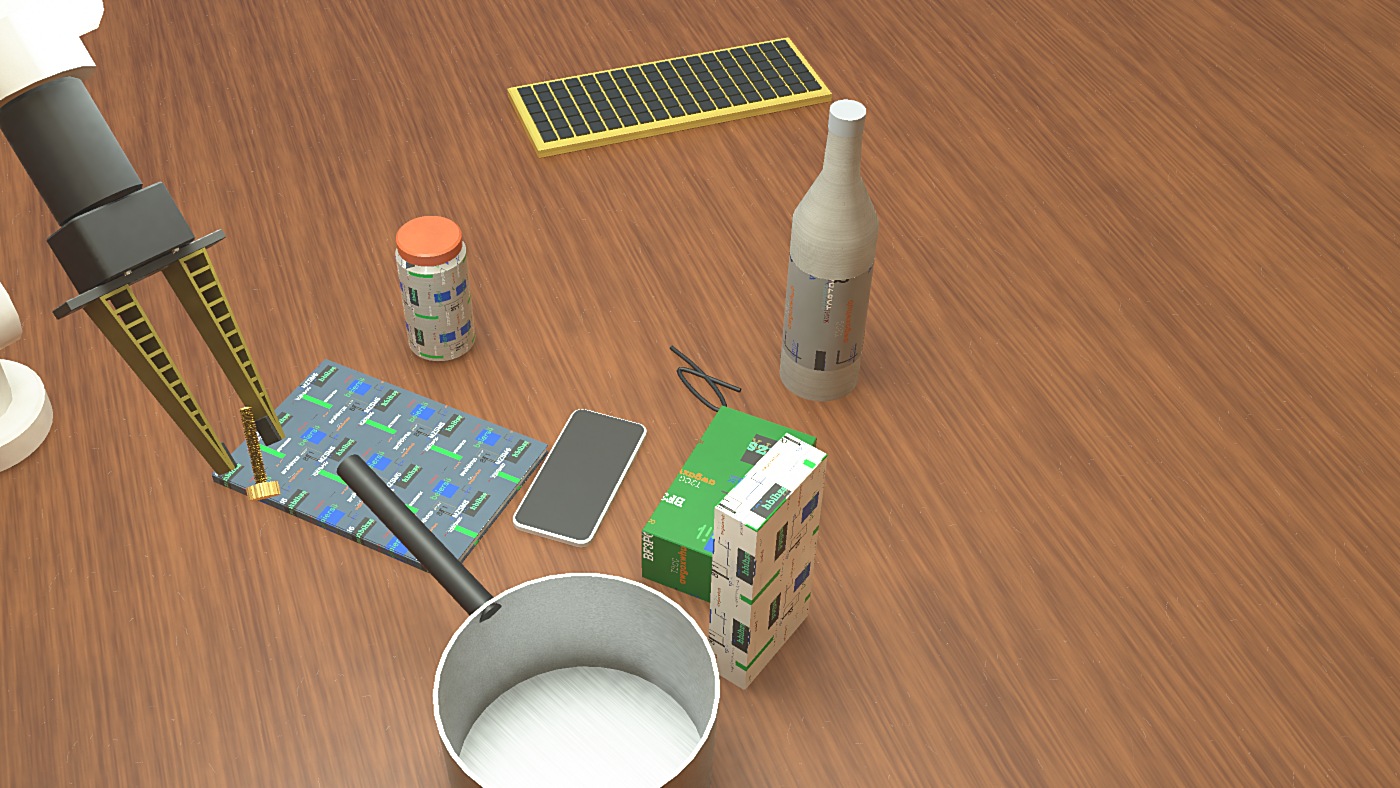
The camera's distance to the bolt at column 256, row 460 comes out to 91 centimetres.
Seen from the camera, the box at column 764, row 558 lies at a depth of 110 centimetres.
Along the optical axis, the jar at column 435, row 288 is offset behind point column 435, row 549 by 26 centimetres.
